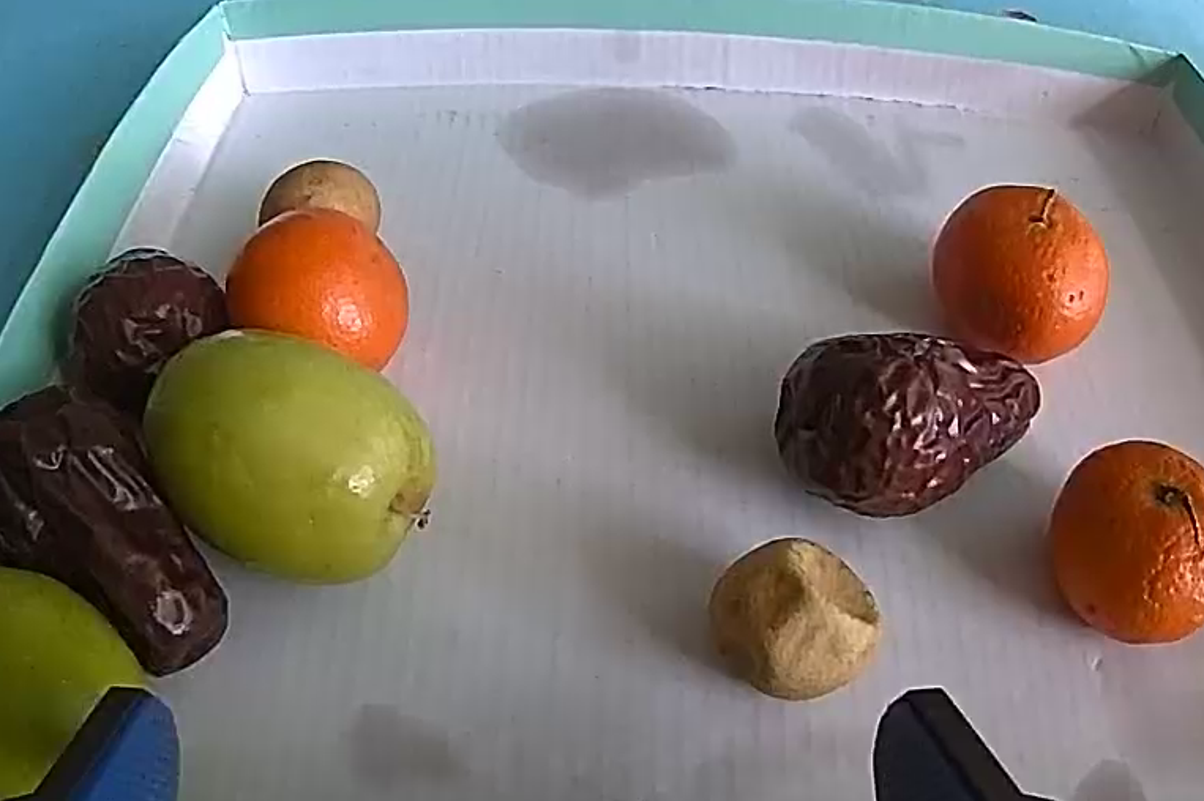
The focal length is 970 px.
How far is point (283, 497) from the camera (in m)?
0.142
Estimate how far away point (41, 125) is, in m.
0.269
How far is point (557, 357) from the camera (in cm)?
19.3
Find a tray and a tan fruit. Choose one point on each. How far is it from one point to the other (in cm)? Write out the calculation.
Tray: at (485, 751), depth ≈ 14.5 cm
Tan fruit: at (791, 617), depth ≈ 13.5 cm
Offset in the image plane ≈ 5.0 cm
Depth offset = 14.5 - 13.5 = 1.0 cm
Distance = sqrt(offset in the image plane^2 + depth offset^2) = sqrt(5.0^2 + 1.0^2) = 5.1 cm
